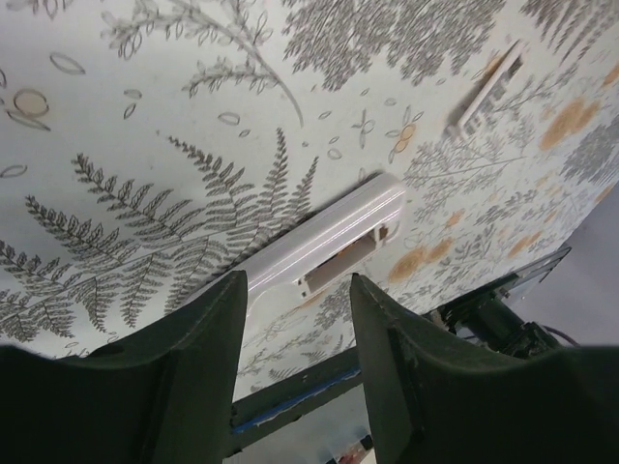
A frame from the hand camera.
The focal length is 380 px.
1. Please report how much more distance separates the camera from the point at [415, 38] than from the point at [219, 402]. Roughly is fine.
6 centimeters
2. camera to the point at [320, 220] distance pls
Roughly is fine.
19 centimeters
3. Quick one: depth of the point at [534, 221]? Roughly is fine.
45 centimeters
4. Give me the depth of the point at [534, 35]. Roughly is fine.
21 centimeters
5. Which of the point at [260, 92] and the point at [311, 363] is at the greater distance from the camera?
the point at [311, 363]
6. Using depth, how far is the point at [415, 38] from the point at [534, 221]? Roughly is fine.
38 centimeters
